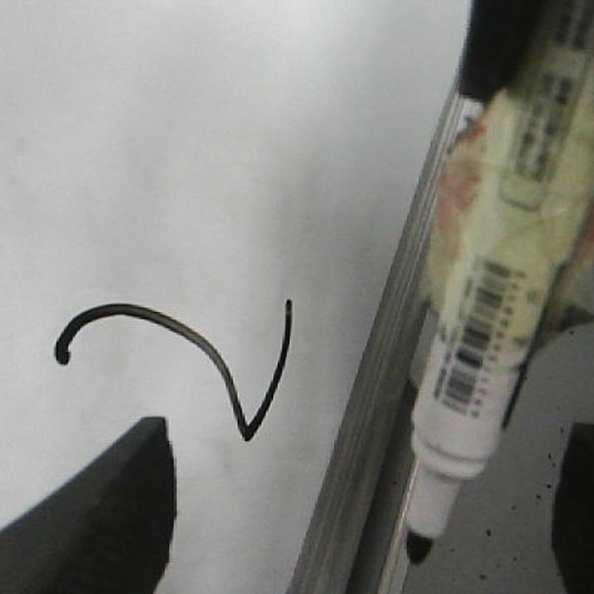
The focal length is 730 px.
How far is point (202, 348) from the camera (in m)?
0.22
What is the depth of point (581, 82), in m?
0.09
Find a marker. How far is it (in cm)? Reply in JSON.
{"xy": [530, 174], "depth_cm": 9.5}
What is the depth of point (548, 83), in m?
0.09
